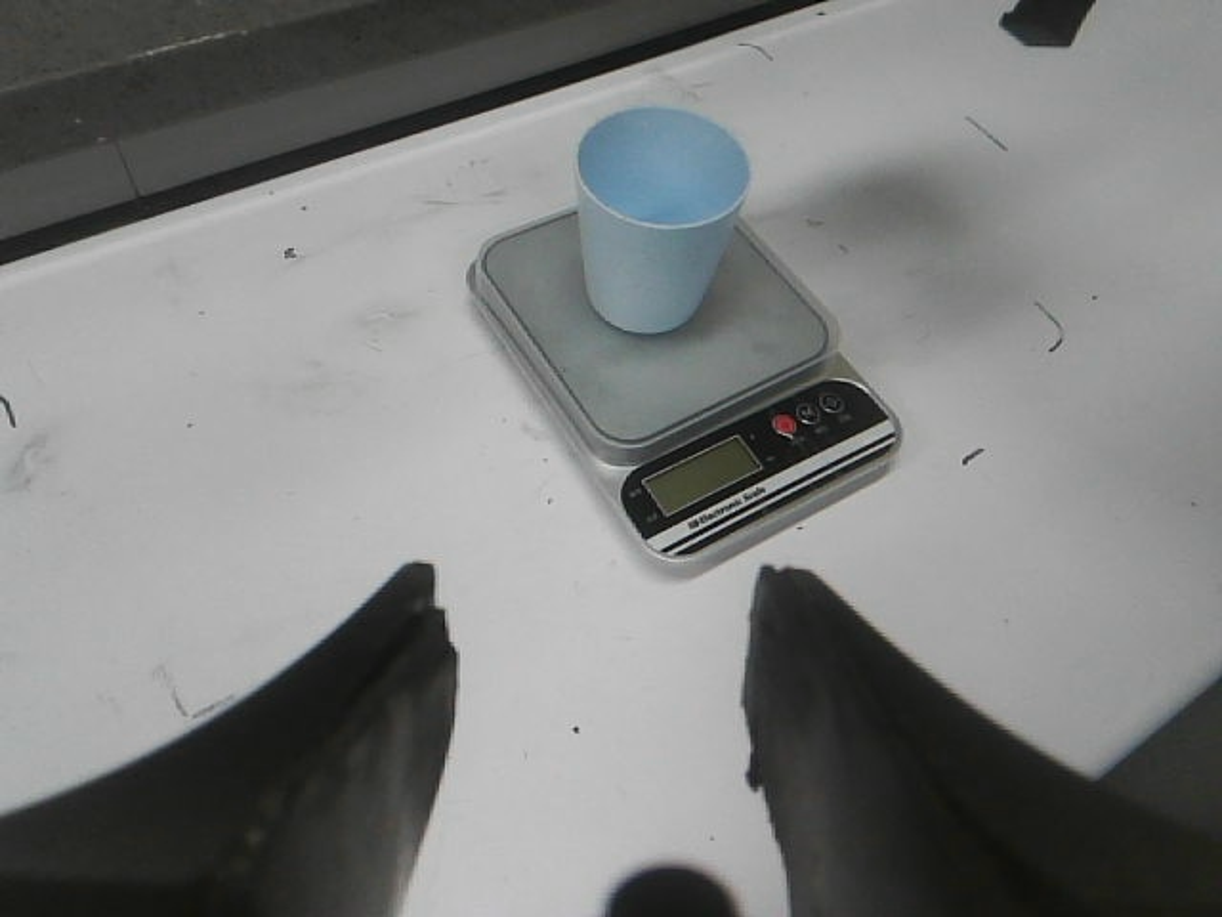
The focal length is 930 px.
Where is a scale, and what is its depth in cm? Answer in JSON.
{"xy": [728, 425], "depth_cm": 43.8}
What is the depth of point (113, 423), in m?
0.441
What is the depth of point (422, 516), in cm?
42.4
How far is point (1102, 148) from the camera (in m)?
0.618
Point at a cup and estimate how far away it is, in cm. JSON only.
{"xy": [663, 172], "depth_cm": 43.3}
